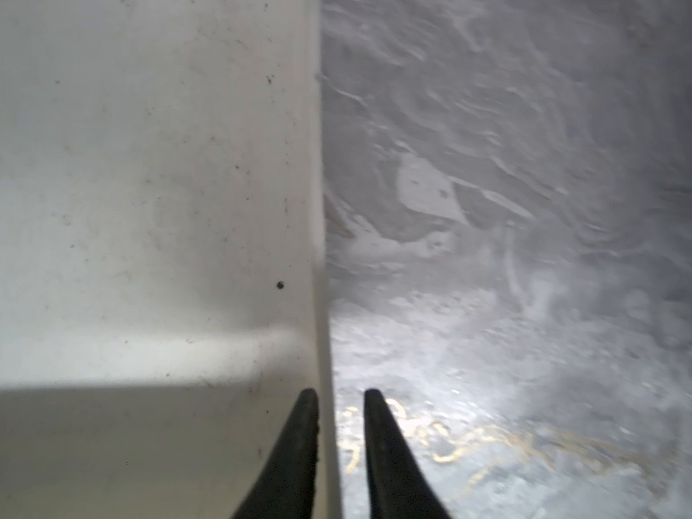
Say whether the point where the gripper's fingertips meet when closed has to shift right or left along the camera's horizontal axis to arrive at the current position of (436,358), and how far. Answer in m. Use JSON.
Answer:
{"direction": "right", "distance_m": 0.041}

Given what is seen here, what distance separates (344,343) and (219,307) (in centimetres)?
5.5

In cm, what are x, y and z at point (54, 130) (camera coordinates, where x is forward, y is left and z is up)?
(10.9, 11.2, 4.6)

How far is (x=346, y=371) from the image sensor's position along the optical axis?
0.129 metres

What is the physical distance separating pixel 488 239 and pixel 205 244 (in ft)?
0.389

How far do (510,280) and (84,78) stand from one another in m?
0.187

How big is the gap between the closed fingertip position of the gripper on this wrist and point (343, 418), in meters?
0.041

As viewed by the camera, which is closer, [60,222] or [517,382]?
[60,222]

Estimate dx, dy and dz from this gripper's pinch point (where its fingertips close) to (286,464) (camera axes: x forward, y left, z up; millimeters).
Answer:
(-31, 12, 5)

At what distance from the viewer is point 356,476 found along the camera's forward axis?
13.6cm

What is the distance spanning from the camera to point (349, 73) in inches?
4.46

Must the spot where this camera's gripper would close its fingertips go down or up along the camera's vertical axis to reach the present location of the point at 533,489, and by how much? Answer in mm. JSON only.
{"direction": "down", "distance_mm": 53}

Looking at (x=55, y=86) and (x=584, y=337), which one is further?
(x=584, y=337)

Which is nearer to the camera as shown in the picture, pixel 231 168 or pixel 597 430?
pixel 231 168

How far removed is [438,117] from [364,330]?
0.088 meters

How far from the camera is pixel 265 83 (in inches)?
4.45

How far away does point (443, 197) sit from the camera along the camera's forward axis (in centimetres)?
12.1

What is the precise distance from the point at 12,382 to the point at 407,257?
0.557 ft

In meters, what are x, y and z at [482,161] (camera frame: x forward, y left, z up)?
(0.119, -0.057, 0.038)

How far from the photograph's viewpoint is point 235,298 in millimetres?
124

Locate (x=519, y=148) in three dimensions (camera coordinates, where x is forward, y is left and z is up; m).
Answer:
(0.119, -0.072, 0.044)

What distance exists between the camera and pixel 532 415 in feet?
0.442

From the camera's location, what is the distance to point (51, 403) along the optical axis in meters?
0.122

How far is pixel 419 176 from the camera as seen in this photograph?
0.119m

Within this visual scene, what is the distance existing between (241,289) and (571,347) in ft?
0.482
